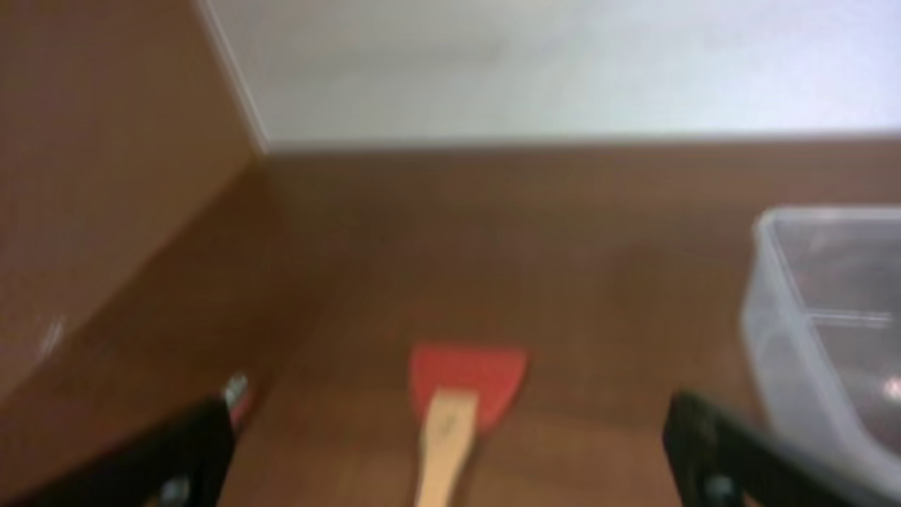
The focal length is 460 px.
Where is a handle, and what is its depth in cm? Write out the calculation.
Pixel: (448, 431)
Edge pixels: (422, 446), (468, 450)
Apparent size = √((468 - 422)² + (450 - 446)²) = 46 px
Real size ≈ 3.2 cm
Distance = focal length · real size / apparent size = 460 · 3.2 / 46 = 32.0 cm
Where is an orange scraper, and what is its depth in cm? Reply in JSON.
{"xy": [465, 378], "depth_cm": 36.2}
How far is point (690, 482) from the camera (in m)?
0.086
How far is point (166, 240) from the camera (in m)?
0.595
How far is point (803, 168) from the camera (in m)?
0.506
